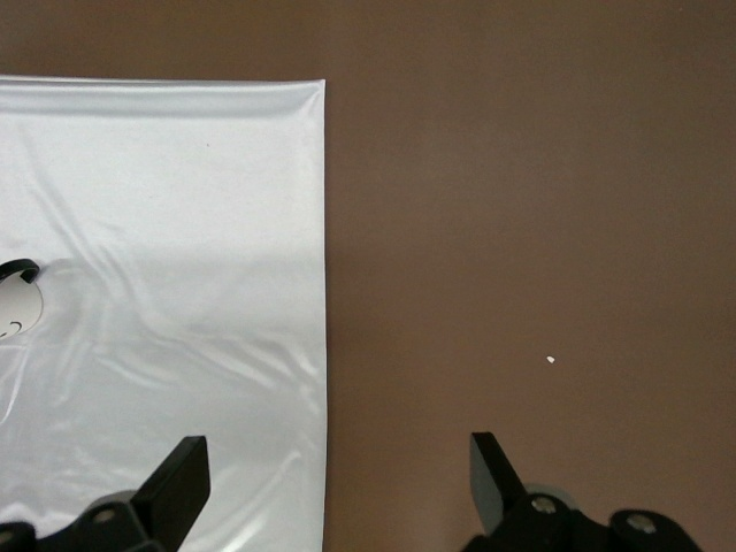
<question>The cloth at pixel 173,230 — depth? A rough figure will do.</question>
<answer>577 millimetres.</answer>
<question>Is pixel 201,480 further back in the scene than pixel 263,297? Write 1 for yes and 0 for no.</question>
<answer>0</answer>
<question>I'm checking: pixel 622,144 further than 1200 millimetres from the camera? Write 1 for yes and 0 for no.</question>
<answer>0</answer>
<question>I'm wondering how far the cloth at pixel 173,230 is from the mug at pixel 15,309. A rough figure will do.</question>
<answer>210 millimetres.</answer>
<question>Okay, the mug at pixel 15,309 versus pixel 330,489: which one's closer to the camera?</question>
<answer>The mug at pixel 15,309.</answer>
